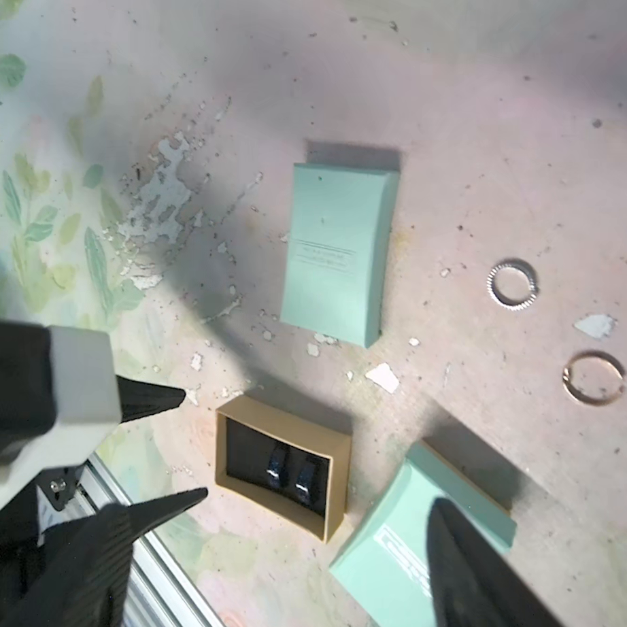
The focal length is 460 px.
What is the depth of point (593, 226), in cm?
18.2
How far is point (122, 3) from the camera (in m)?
0.309
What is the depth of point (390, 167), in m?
0.224
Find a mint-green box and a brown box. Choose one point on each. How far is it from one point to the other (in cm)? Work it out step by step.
Mint-green box: at (378, 568), depth ≈ 21.9 cm
Brown box: at (274, 423), depth ≈ 26.3 cm
Gap in the image plane ≈ 6.9 cm
Depth gap = 26.3 - 21.9 = 4.4 cm
Total distance = √(gap in the image plane² + depth gap²) = √(6.9² + 4.4²) = 8.2 cm
